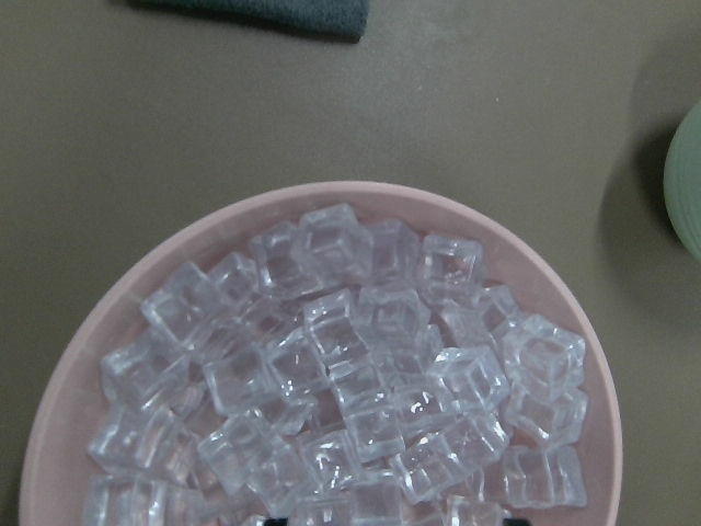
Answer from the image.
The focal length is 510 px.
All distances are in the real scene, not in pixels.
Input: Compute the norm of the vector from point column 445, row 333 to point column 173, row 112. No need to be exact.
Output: Around 167 millimetres
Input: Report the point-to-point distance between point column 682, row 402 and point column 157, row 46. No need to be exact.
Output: Around 365 millimetres
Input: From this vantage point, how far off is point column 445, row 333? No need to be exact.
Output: Around 213 millimetres
